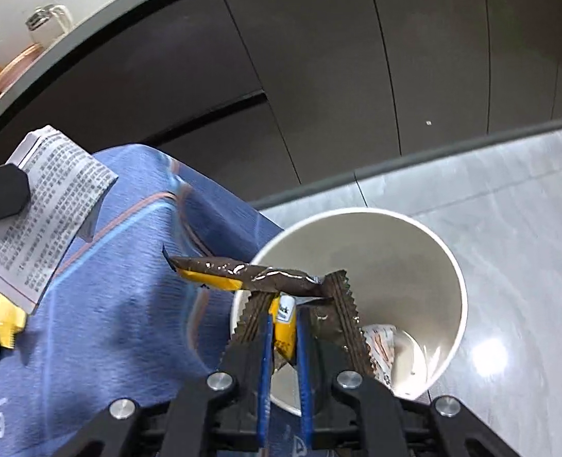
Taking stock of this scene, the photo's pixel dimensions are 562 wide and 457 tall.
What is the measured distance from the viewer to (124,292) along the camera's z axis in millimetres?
189

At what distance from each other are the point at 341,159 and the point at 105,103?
711mm

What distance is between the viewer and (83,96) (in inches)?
27.26

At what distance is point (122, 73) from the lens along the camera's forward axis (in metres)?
0.67

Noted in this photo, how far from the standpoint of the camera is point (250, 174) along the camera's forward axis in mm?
958

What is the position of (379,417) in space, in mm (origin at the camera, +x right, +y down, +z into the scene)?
(23, 45, 63)

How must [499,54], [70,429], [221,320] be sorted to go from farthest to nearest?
[499,54], [221,320], [70,429]

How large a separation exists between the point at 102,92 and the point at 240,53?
38.4 centimetres

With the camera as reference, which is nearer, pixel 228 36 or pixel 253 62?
pixel 228 36

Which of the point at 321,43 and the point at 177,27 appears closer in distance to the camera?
the point at 177,27

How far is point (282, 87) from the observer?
0.76 meters

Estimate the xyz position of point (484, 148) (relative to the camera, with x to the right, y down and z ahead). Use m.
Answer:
(0.709, -0.288, 0.920)

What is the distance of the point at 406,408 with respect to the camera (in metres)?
0.07

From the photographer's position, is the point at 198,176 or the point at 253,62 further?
the point at 253,62

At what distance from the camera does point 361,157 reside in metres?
0.94

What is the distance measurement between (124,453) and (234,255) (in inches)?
12.48

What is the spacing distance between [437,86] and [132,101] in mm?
844

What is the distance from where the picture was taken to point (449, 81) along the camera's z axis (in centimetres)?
74.8

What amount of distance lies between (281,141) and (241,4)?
408 millimetres

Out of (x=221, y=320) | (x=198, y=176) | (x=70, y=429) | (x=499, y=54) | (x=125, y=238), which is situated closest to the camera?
(x=70, y=429)

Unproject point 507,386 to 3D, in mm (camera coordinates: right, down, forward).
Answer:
(477, 328, 480)

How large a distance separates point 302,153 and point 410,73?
39.7cm

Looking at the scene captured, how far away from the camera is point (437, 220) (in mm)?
815
